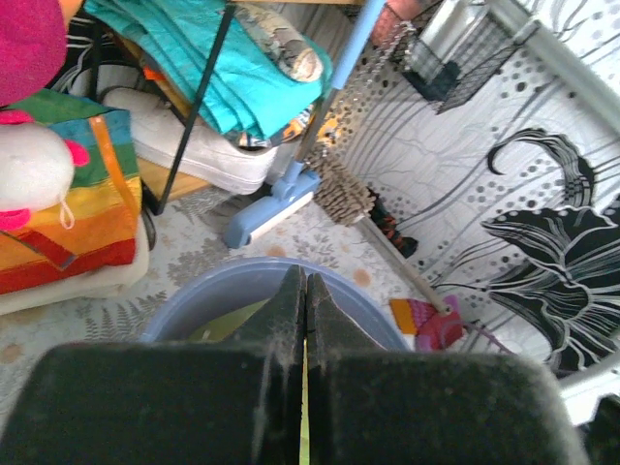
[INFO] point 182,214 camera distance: 0.64 m
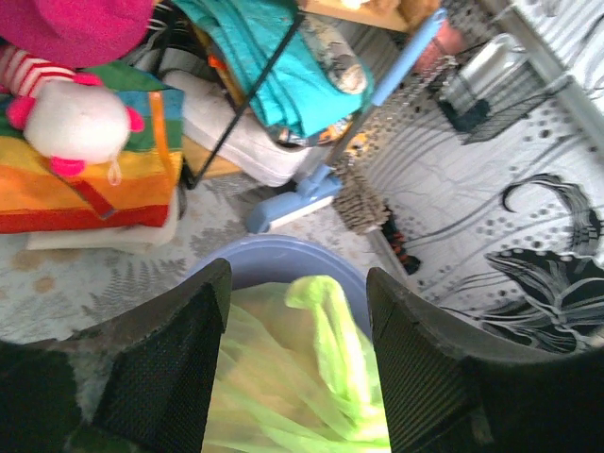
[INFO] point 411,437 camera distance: 0.09 m
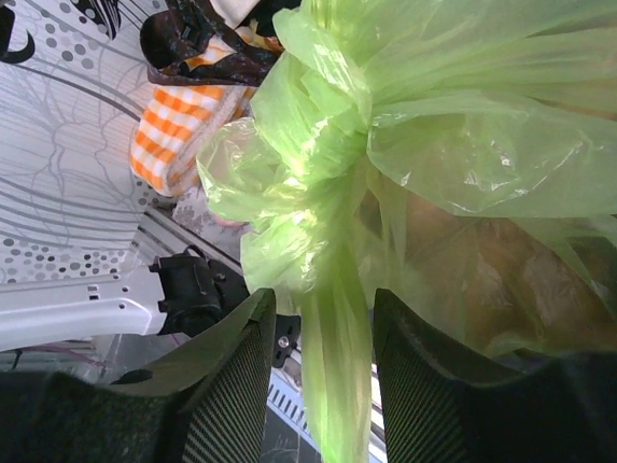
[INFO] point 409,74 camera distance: 0.11 m
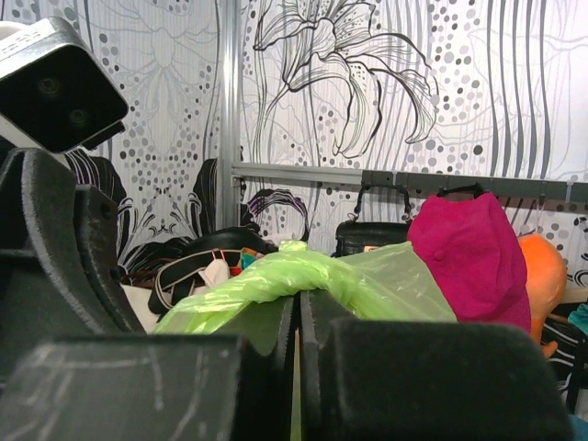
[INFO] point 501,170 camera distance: 0.60 m
